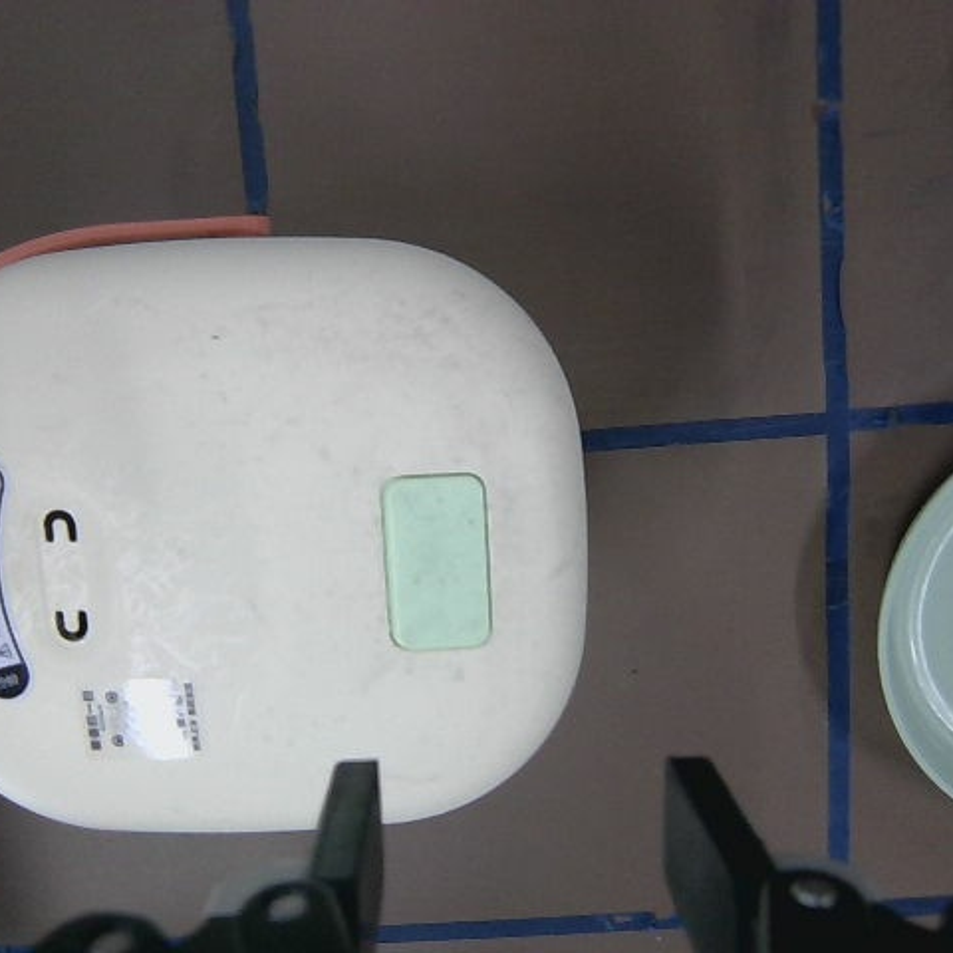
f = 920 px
- Depth reading at the button, in cm?
- About 23 centimeters
- Give me a length estimate for the button. [cm]
- About 4 centimeters
- Across, is the button bigger than 1 centimeter? Yes or no?
- Yes
